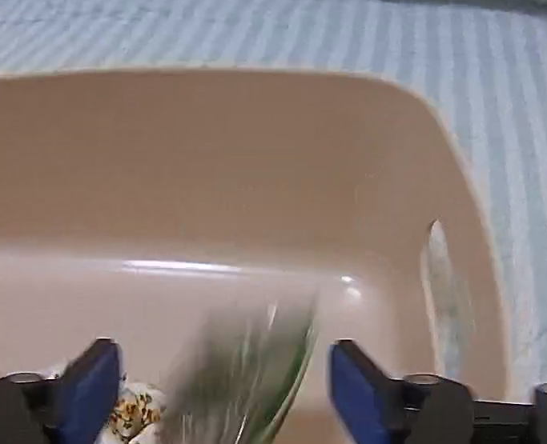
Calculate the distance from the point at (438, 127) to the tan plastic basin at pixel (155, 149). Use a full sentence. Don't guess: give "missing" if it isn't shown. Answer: As the crow flies, the point at (438, 127) to the tan plastic basin at pixel (155, 149) is 13.9 cm.
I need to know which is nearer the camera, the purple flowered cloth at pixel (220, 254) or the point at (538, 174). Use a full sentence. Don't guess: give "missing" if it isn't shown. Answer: missing
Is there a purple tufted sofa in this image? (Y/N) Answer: N.
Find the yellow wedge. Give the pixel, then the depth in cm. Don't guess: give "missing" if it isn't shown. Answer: missing
